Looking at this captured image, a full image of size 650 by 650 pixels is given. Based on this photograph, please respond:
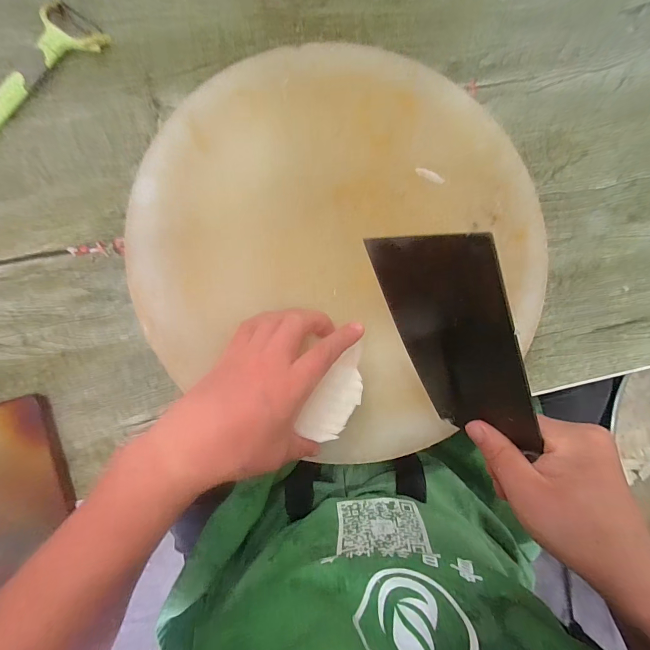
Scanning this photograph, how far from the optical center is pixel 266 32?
1.241ft

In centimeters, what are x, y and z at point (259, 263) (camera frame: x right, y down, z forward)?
(-6.2, -5.8, 33.2)

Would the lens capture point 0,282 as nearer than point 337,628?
No

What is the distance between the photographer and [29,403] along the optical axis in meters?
0.32

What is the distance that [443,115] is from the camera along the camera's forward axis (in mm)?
361

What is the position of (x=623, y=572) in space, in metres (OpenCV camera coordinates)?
(0.168, 0.140, 0.200)

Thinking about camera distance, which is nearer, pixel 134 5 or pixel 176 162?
pixel 176 162

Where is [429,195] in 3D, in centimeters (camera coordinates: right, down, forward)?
(10.7, -13.3, 36.2)

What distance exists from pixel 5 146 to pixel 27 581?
1.210 ft

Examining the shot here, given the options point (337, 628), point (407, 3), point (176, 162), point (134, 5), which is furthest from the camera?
point (407, 3)

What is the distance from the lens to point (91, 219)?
33.8cm

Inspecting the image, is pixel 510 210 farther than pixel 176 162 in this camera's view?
Yes

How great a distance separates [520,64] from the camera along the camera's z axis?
1.361 ft

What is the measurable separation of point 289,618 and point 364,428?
0.506ft

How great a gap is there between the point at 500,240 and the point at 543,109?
186 mm

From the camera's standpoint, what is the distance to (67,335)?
0.33 m

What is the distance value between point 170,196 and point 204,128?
0.244 feet

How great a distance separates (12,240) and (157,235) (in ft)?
0.47

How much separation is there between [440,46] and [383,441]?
1.443ft

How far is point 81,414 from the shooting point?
1.070 ft

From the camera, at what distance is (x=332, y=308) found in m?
0.34

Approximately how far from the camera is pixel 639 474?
798 mm

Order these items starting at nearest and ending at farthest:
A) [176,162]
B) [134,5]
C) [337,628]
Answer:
[337,628], [176,162], [134,5]
